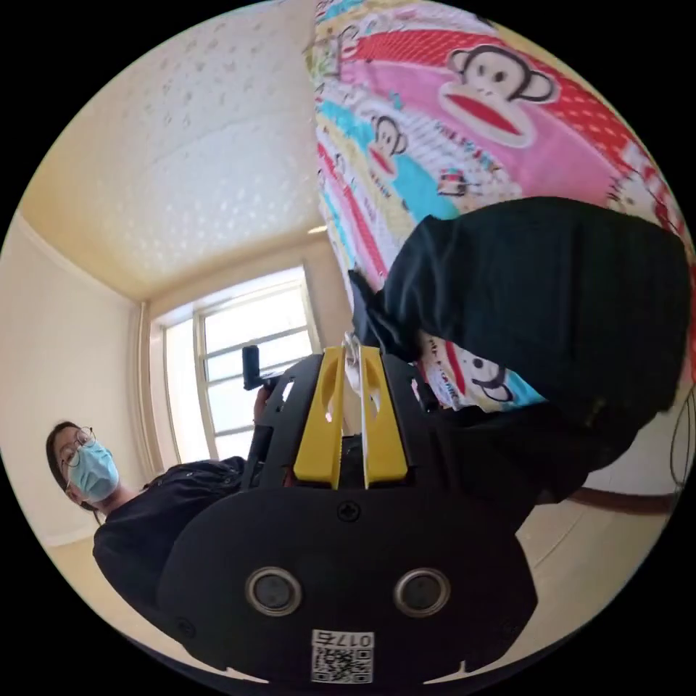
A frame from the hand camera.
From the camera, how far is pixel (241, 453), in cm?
That's 132.8 cm.

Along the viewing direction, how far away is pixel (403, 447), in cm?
Maybe 6.7 cm.

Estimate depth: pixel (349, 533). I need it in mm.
Roughly 39 mm from the viewpoint.

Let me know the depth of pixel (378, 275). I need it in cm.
The camera is 41.8 cm from pixel (378, 275).

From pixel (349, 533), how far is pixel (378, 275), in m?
Looks like 0.443 m.

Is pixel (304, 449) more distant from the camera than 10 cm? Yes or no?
No.

